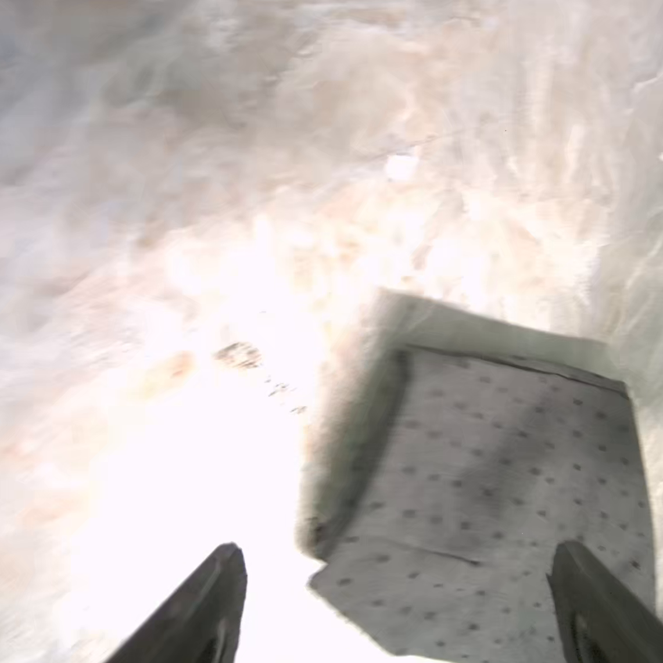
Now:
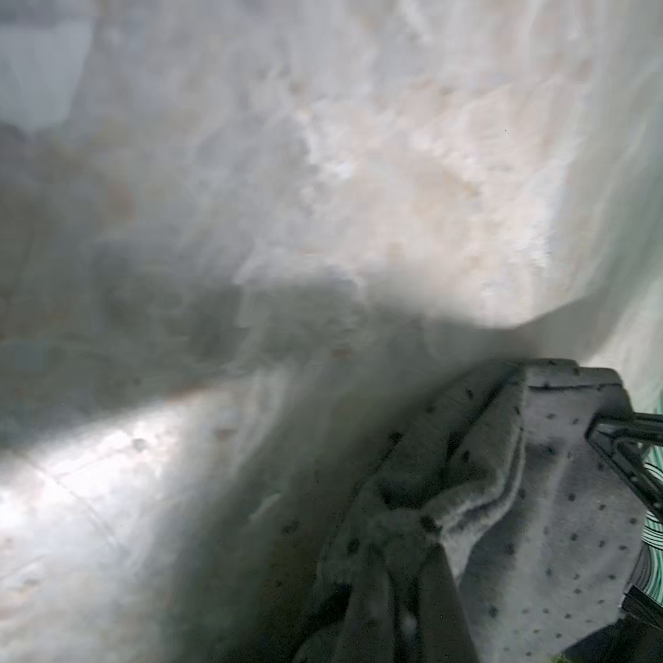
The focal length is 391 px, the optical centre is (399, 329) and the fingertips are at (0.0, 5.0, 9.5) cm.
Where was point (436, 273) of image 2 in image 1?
[514, 277]
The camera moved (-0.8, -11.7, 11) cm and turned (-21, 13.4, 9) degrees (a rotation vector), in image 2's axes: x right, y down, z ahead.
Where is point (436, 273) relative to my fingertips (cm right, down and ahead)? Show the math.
In image 1: (514, 277)
Lens distortion: small
With the camera's turn undone = (514, 277) rotated by (21, -13.4, -9) degrees = (405, 109)
Disparity in y = 109 - 273 = -164 px
Pixels from centre = 109 - 329 = -220 px
Depth = (focal length · move down - pixels from centre · move ahead) / disparity = (391 · (-11.7) - (-220) · 11) / (-164) = (-4574.7 - (-2420)) / (-164) = -2154.7 / (-164) = 13.1 cm
Right of the camera = (x - centre x) · depth / focal length = (436 - 399) · 13.1 / 391 = 1.2 cm
Down from the camera = (y - centre y) · depth / focal length = (273 - 329) · 13.1 / 391 = -1.9 cm
From the fingertips = (right, down, depth) - fingertips = (1.2, -1.9, 13.1) - (0.0, 5.0, 9.5) = (1.2, -6.9, 3.6) cm
Between the fingers? no
